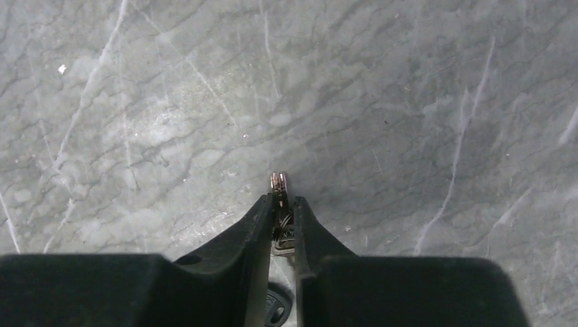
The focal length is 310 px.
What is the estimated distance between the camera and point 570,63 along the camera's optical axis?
0.408 feet

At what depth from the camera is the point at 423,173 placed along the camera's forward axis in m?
0.144

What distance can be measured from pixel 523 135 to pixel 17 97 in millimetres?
233

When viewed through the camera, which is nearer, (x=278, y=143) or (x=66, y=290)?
(x=66, y=290)

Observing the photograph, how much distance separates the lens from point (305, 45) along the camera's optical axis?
0.427 ft

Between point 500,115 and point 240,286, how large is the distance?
0.131 meters

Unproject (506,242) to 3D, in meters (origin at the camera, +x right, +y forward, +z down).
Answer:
(0.108, 0.151, 0.039)

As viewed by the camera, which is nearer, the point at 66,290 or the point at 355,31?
the point at 66,290

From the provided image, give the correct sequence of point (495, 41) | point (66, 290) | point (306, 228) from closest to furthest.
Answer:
point (66, 290) → point (306, 228) → point (495, 41)

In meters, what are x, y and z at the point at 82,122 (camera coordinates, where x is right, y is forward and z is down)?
(-0.098, 0.149, -0.019)

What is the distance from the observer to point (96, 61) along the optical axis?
5.49 inches

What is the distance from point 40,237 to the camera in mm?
172

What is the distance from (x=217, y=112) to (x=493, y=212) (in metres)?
0.139

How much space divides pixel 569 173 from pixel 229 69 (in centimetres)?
16.1

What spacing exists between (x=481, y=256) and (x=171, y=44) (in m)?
0.179

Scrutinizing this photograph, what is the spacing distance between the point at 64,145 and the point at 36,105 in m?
0.021

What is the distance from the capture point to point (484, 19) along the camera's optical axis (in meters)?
0.122

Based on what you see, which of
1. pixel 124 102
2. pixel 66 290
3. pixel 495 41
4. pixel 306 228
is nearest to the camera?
pixel 66 290

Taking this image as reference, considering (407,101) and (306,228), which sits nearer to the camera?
(306,228)

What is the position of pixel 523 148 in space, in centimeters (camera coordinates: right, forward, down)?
(10.5, 13.6, -0.7)

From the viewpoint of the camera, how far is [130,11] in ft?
0.431

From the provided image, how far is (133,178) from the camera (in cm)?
15.6

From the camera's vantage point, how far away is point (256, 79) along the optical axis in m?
0.136
